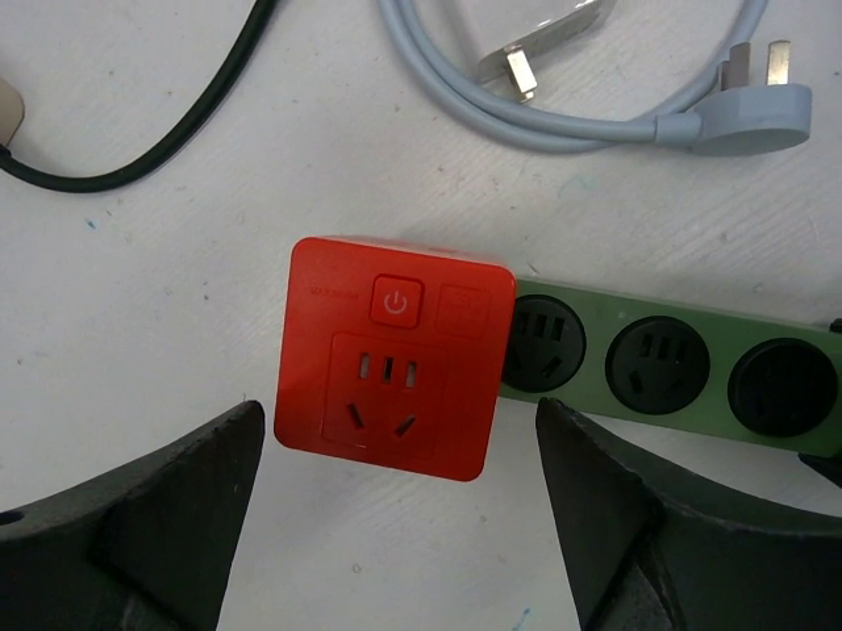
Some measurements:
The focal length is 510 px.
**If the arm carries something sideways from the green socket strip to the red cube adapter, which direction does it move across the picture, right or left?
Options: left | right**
left

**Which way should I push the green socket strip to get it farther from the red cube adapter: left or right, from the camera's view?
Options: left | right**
right

